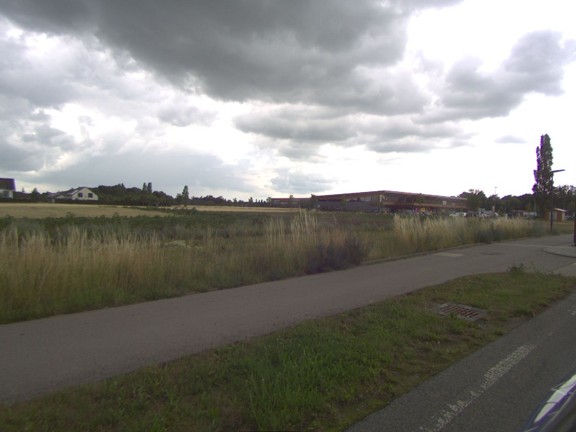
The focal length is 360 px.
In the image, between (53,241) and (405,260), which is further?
(53,241)

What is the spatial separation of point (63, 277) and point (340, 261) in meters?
6.74

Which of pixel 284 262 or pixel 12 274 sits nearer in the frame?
pixel 12 274

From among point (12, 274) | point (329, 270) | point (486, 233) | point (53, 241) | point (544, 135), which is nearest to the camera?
point (12, 274)

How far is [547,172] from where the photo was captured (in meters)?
75.5

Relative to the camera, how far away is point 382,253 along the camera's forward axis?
38.7 feet

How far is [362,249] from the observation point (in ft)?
34.9

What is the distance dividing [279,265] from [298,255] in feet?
3.55

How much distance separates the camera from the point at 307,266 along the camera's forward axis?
30.3 feet

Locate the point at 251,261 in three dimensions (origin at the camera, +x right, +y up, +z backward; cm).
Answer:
(-91, -108, -880)

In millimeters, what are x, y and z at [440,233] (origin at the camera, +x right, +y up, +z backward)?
(6472, -709, -15395)

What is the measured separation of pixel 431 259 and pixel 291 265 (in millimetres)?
4933

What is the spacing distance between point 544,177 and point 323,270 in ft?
276

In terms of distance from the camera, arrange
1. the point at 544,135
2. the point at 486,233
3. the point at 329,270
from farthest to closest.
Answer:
the point at 544,135
the point at 486,233
the point at 329,270

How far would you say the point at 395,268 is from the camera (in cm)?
963

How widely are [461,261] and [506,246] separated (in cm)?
538

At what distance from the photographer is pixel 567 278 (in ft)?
26.5

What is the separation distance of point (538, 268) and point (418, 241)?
5.04 m

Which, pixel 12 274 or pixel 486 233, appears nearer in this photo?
pixel 12 274

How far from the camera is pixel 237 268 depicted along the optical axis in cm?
849

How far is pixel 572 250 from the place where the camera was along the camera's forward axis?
13252 mm

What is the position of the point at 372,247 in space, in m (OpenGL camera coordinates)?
(2.85, -1.04, -12.18)

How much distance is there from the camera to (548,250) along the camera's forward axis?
13.4m
